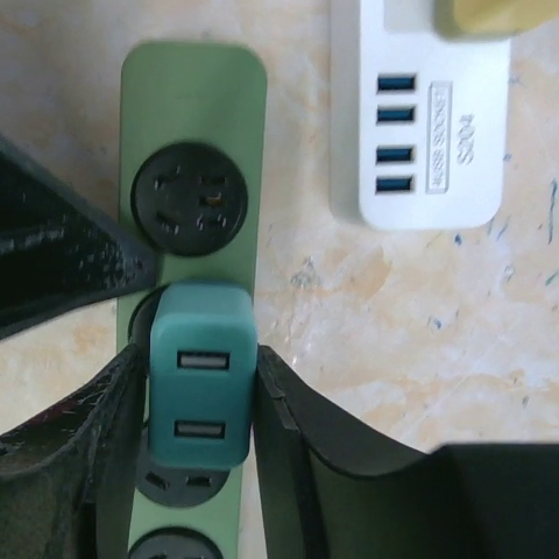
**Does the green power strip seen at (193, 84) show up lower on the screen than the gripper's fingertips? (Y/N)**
N

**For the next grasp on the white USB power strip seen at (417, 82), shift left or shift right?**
right

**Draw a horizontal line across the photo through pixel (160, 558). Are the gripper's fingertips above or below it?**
above

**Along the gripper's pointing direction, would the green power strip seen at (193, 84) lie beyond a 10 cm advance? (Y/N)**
N

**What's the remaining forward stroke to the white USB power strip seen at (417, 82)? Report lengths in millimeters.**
68 mm

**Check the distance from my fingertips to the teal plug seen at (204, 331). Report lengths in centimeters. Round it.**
3 cm

